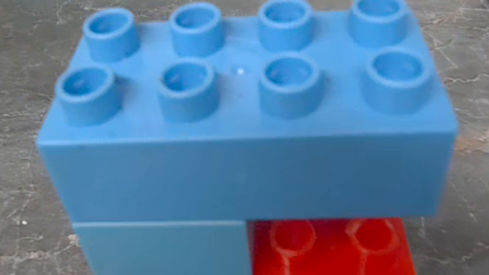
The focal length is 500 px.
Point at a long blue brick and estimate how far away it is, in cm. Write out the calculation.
Position in the image: (282, 113)
Endpoints: (49, 112), (449, 103)
Apparent size = sqrt((449 - 49)**2 + (112 - 103)**2) = 400 px
Physical size ~ 6.3 cm
Distance from the camera = focal length * physical size / apparent size = 500 * 6.3 / 400 = 7.9 cm
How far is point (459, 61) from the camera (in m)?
0.239
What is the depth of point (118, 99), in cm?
8.0
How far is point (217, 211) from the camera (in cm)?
8.5
